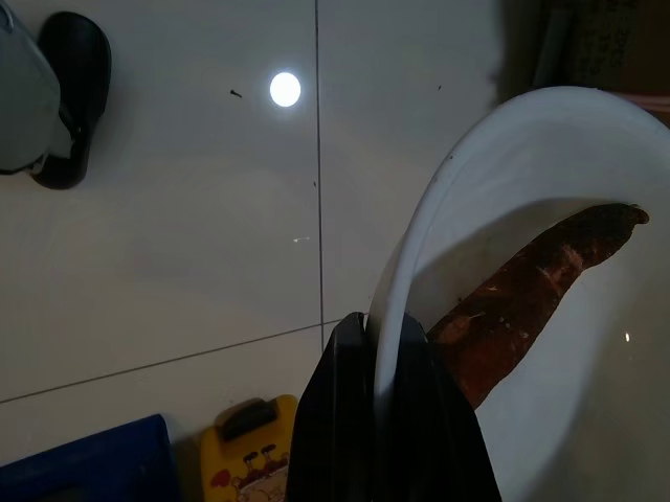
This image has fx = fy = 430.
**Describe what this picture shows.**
A black gripper is at the rim of a white basin holding a brown root vegetable, above a pale tiled floor with a yellow cartoon-decorated item, a blue object and a black shoe-like object nearby.

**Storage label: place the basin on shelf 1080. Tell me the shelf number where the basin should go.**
Shelf 1080

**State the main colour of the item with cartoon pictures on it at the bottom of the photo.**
The item with cartoon pictures is yellow.

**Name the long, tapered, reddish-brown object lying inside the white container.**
It looks like a sweet potato or a similar root vegetable.

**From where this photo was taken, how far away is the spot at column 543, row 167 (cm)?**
13.3

